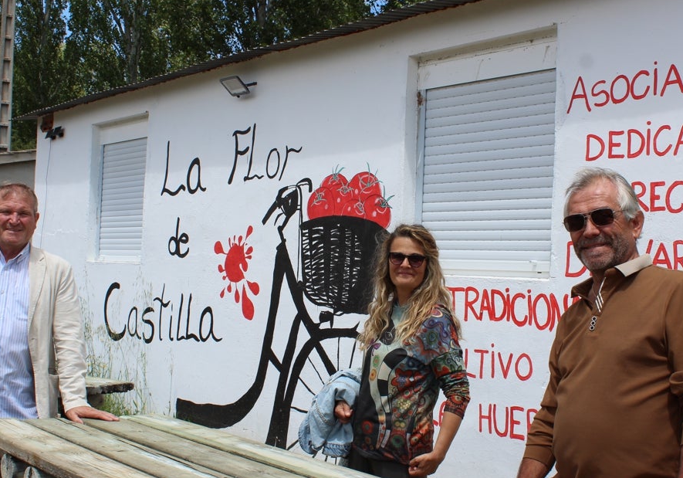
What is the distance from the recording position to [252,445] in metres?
3.20

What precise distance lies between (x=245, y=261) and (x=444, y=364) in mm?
4006

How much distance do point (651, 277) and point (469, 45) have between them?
3.42 m

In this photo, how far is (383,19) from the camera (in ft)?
17.9

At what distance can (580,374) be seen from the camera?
201 centimetres

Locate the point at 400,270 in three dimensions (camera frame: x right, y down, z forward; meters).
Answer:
(0.23, 0.12, 2.99)

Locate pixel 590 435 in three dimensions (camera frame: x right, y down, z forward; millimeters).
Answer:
(621, 490, 1938)

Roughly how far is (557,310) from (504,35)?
5.75 ft

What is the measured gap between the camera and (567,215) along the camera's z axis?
7.05 ft

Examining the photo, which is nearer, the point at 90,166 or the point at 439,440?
the point at 439,440

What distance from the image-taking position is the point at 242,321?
662 cm

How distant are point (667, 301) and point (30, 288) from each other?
2867 millimetres

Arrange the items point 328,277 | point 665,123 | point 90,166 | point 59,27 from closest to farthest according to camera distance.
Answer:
1. point 665,123
2. point 328,277
3. point 90,166
4. point 59,27

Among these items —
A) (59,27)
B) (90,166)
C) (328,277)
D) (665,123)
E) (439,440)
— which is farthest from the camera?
(59,27)

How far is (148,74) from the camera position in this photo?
20614 mm

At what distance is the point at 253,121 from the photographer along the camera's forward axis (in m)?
6.73

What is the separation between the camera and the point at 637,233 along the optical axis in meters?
2.11

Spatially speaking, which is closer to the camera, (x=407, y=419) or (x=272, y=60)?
(x=407, y=419)

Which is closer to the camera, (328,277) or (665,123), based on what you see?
(665,123)

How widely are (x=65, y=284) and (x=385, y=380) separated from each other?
1756 mm

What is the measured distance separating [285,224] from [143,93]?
2.66 m

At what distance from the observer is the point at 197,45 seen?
734 inches

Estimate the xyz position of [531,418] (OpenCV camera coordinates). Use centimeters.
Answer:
(107, 101, 440)
